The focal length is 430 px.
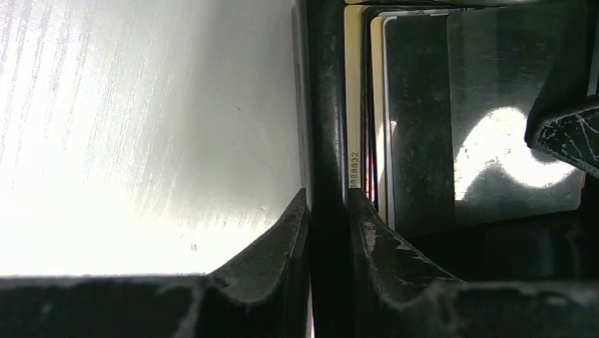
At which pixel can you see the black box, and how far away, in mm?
[316, 52], 98 mm

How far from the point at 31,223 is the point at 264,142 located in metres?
0.08

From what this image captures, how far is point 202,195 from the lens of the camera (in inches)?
6.78

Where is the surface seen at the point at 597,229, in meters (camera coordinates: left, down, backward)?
(-0.124, 0.025, -0.170)

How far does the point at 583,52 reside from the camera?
15.7cm

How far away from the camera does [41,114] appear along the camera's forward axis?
14.8cm

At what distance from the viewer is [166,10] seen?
152 mm

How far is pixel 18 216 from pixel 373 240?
124 mm

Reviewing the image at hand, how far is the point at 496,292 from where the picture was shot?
0.03 meters

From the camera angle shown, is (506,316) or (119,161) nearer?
(506,316)

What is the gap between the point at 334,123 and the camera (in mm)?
103

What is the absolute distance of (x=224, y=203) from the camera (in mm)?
176

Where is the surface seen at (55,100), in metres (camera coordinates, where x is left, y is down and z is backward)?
(0.080, -0.023, -0.148)

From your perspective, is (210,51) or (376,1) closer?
(376,1)

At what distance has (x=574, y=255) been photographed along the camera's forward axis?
6.36 inches

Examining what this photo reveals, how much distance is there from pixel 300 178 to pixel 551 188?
0.11 m

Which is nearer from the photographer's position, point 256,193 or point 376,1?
point 376,1

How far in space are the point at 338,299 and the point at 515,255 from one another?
0.09 m
